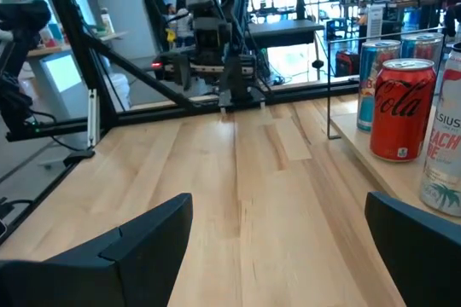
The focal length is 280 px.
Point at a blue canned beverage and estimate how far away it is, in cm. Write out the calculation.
Position in the image: (421, 43)
Opposite edges: (401, 49), (441, 51)
Apparent size = sqrt((441 - 401)**2 + (51 - 49)**2) = 40 px
True size ~ 5.5 cm
Depth = focal length * true size / apparent size = 280 * 5.5 / 40 = 38.5 cm
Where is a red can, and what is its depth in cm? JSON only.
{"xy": [405, 81], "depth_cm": 30.8}
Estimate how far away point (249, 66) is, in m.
0.544
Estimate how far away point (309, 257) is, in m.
0.303
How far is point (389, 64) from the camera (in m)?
0.331
